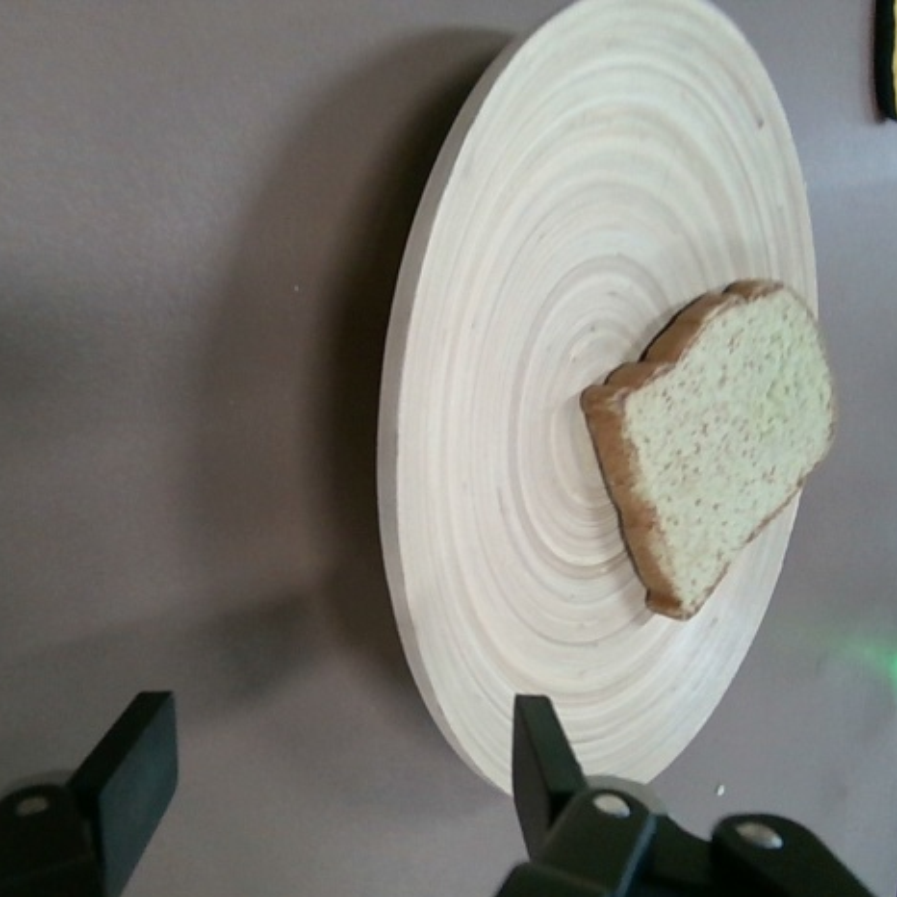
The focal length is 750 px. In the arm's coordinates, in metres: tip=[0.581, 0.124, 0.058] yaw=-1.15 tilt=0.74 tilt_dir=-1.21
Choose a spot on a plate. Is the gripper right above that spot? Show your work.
Plate: at (539, 385)
Where the gripper would land: (205, 673)
Gap right in the picture ≈ 0.138 m
Gap up in the picture ≈ 0.078 m
Picture right, in the arm's axes = (cos(yaw), sin(yaw)) = (cos(-1.15), sin(-1.15)) = (0.408, -0.913)
Picture up, in the arm's axes = (-sin(yaw), cos(yaw)) = (0.913, 0.408)
Move = gap right × picture right + gap up × picture up = 0.138 × (0.408, -0.913) + 0.078 × (0.913, 0.408) = (0.128, -0.094) m
Target = tip + move = (0.581, 0.124) + (0.128, -0.094) = (0.709, 0.030) m
Distance to move = √(0.128² + (-0.094)²) = 0.159 m
Lined up (within 0.02 m)? 0.159 ≥ 0.02, so no
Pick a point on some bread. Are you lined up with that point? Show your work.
Bread: at (718, 443)
Where the gripper would land: (205, 673)
Gap right in the picture ≈ 0.237 m
Gap up in the picture ≈ 0.050 m
Picture right, in the arm's axes = (cos(yaw), sin(yaw)) = (cos(-1.15), sin(-1.15)) = (0.408, -0.913)
Picture up, in the arm's axes = (-sin(yaw), cos(yaw)) = (0.913, 0.408)
Move = gap right × picture right + gap up × picture up = 0.237 × (0.408, -0.913) + 0.050 × (0.913, 0.408) = (0.142, -0.196) m
Target = tip + move = (0.581, 0.124) + (0.142, -0.196) = (0.723, -0.072) m
Distance to move = √(0.142² + (-0.196)²) = 0.242 m
Lined up (within 0.02 m)? 0.242 ≥ 0.02, so no
